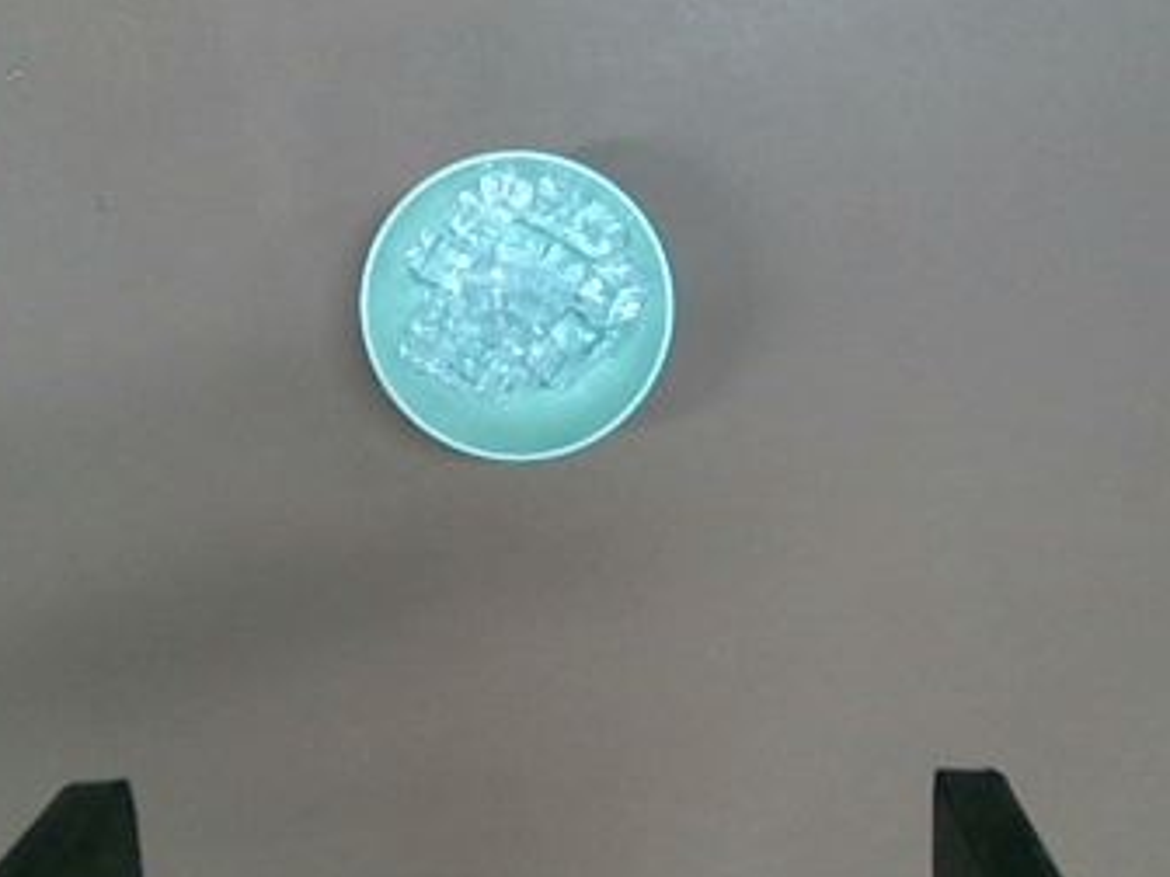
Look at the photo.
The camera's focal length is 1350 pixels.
Sharing only one half of the picture, right or left, which half would mostly show the bowl at (377, 307)?
A: right
B: left

B: left

Suppose the picture is rotated 270 degrees counterclockwise. Is the bowl at (377, 307) then in the top or bottom half?
A: bottom
B: top

B: top

